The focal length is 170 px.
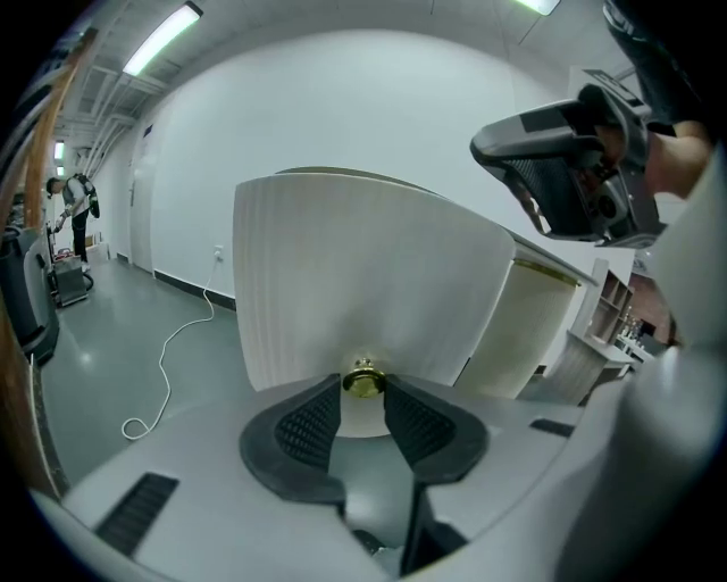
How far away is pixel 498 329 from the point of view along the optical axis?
1.952 ft

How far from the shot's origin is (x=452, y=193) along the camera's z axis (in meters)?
0.754

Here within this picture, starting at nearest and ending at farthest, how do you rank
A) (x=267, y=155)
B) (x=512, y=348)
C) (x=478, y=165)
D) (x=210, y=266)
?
1. (x=512, y=348)
2. (x=478, y=165)
3. (x=267, y=155)
4. (x=210, y=266)

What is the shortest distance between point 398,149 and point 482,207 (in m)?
0.534

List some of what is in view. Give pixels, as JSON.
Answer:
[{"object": "knob", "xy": [365, 382]}]

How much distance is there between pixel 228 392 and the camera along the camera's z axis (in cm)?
61.9

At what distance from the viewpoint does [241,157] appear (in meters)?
0.813

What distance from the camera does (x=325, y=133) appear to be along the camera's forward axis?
733mm

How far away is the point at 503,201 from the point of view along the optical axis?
717 millimetres

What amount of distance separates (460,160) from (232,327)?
5.619 feet

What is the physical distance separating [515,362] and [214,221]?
191.5 centimetres

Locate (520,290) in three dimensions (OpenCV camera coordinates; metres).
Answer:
(0.606, 0.000, 0.517)

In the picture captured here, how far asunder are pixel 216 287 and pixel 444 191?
1691 millimetres

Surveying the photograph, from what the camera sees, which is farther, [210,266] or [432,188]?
[210,266]

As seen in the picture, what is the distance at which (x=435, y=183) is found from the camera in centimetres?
75.2

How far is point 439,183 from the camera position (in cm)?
74.9

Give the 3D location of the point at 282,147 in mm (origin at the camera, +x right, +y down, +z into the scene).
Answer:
(-466, -840, 777)

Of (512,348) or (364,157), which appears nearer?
(512,348)
